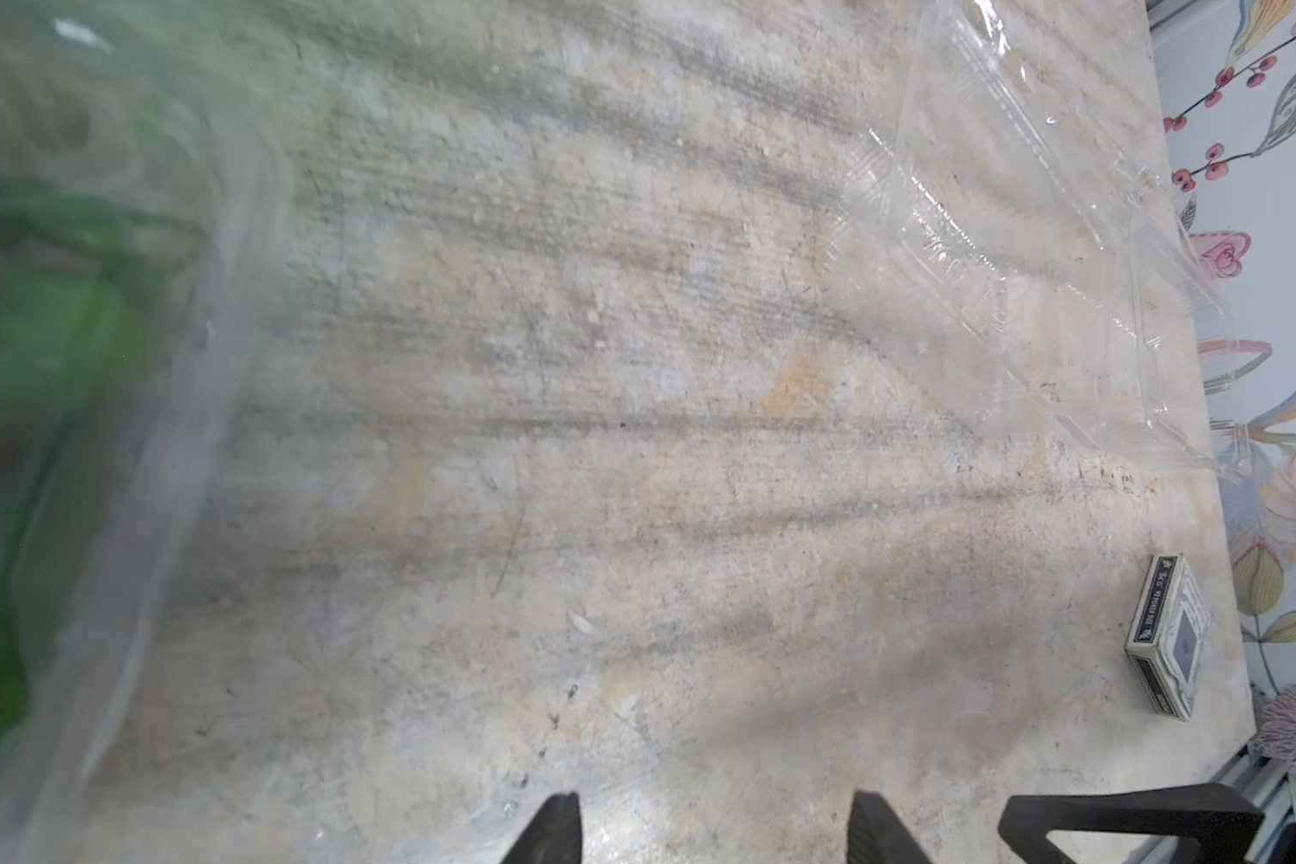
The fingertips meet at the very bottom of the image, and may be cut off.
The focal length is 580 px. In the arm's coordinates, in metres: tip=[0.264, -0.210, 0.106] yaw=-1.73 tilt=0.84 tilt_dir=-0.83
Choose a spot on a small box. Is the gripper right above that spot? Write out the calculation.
Small box: at (1173, 620)
Spot straight below the gripper: (532, 727)
Offset right in the image ≈ 0.434 m
Offset up in the image ≈ 0.019 m
Image right, in the arm's axes = (cos(yaw), sin(yaw)) = (cos(-1.73), sin(-1.73)) = (-0.159, -0.987)
Image up, in the arm's axes = (-sin(yaw), cos(yaw)) = (0.987, -0.159)
Move = offset right × image right + offset up × image up = 0.434 × (-0.159, -0.987) + 0.019 × (0.987, -0.159) = (-0.050, -0.431) m
Target = tip + move = (0.264, -0.210) + (-0.050, -0.431) = (0.214, -0.641) m
Distance to move = √((-0.050)² + (-0.431)²) = 0.434 m
Lined up (within 0.02 m)? 0.434 ≥ 0.02, so no
